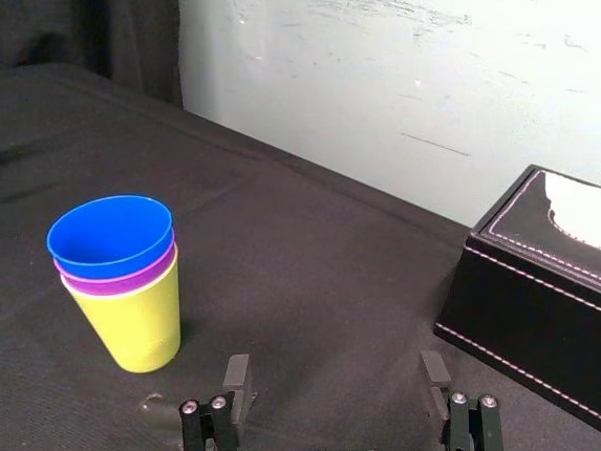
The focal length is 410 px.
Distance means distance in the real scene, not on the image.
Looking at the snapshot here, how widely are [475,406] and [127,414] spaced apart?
0.665 ft

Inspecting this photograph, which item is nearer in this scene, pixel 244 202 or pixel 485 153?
pixel 244 202

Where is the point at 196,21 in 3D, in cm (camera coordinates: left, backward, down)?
(22.9, -92.0, -45.0)

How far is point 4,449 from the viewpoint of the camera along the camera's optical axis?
9.07 inches

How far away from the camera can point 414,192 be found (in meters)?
0.740

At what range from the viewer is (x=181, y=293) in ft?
1.084

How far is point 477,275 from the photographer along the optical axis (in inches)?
10.07

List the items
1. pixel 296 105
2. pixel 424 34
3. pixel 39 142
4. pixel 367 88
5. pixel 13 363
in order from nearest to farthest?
1. pixel 13 363
2. pixel 39 142
3. pixel 424 34
4. pixel 367 88
5. pixel 296 105

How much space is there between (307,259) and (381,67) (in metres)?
0.444

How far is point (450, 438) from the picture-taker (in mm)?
138

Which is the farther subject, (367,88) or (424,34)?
(367,88)

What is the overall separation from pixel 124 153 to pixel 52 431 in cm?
35.6

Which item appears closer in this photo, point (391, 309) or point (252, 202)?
point (391, 309)

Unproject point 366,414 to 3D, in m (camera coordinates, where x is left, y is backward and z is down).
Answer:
(-0.041, -0.252, 0.118)

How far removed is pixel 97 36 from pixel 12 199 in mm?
532

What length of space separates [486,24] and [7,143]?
641 millimetres

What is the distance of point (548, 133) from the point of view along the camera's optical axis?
1.829 ft

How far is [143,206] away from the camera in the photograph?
0.250m

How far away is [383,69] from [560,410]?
565mm

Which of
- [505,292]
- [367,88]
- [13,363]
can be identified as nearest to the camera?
[505,292]

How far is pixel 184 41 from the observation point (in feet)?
3.207

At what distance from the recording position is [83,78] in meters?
0.730

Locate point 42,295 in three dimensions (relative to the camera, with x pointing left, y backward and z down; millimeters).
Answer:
(202, -324, 55)
